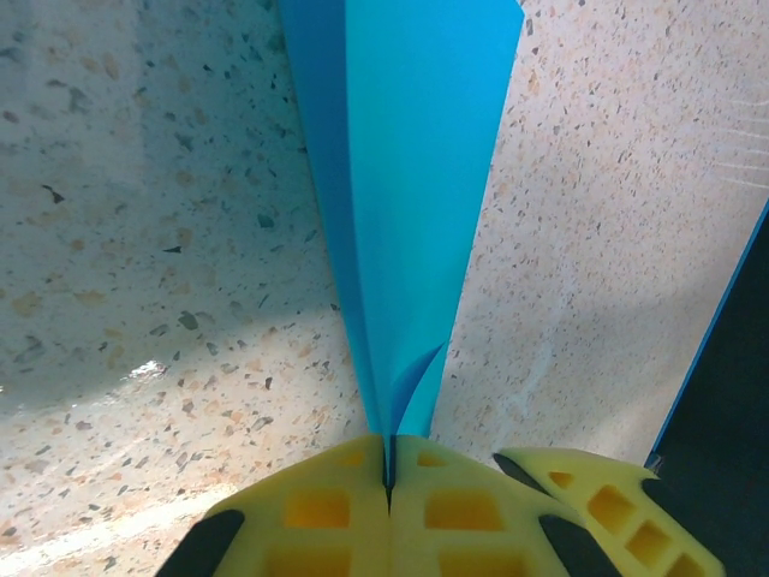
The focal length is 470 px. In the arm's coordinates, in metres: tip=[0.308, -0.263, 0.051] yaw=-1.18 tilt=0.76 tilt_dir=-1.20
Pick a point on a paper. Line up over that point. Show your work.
Paper: at (401, 81)
Where the gripper would land: (281, 367)
Offset right in the picture ≈ 0.039 m
Offset up in the picture ≈ 0.066 m
Picture right, in the arm's axes = (cos(yaw), sin(yaw)) = (cos(-1.18), sin(-1.18)) = (0.381, -0.925)
Picture up, in the arm's axes = (-sin(yaw), cos(yaw)) = (0.925, 0.381)
Move = offset right * picture right + offset up * picture up = 0.039 * (0.381, -0.925) + 0.066 * (0.925, 0.381) = (0.076, -0.011) m
Goal = tip + move = (0.308, -0.263) + (0.076, -0.011) = (0.384, -0.274) m
Length of the move = sqrt(0.076^2 + (-0.011)^2) = 0.077 m
Lined up to begin with (within 0.02 m)? 0.077 >= 0.02, so no
